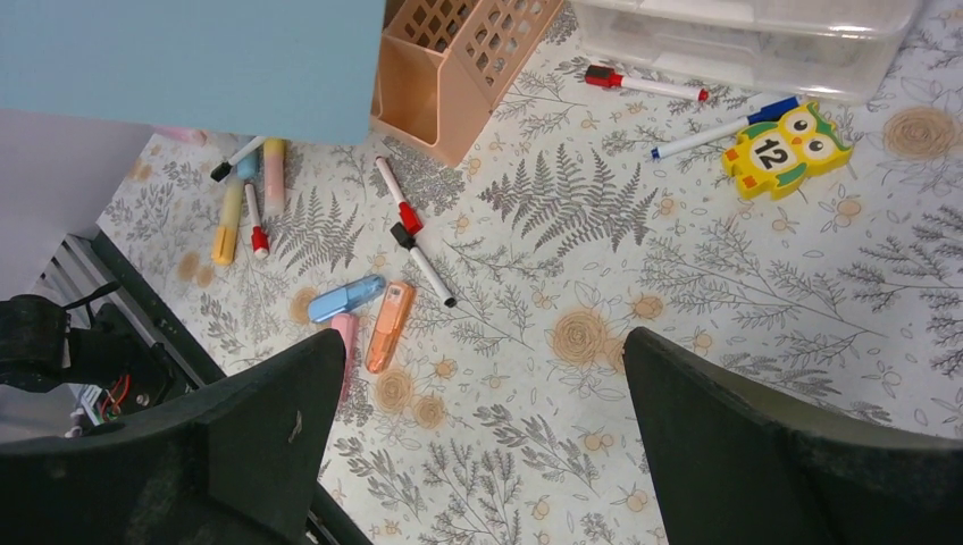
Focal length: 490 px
Q: With the picture turned half a revolution, where would the blue-capped marker at 770,112 lie relative to the gripper, right or left?
A: left
Q: Pushing the blue-capped marker at 770,112 from its left side in the image, would it travel toward the middle or the edge of the photo?
A: the edge
